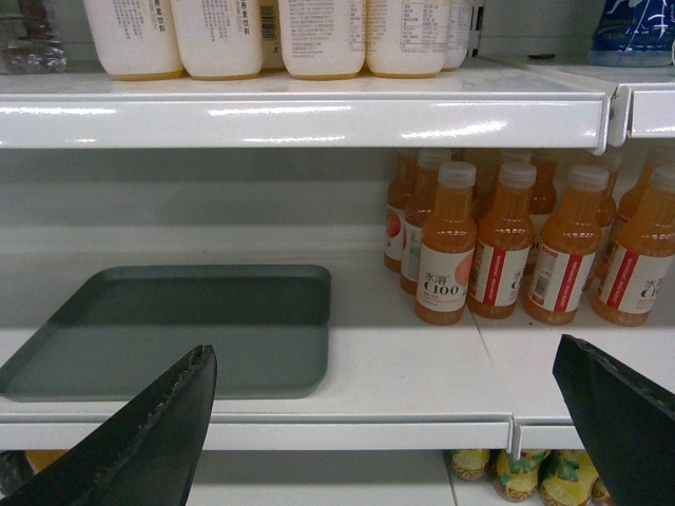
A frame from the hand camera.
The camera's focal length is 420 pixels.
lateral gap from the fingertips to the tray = Left by 10 cm.
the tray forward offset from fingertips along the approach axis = 28 cm.
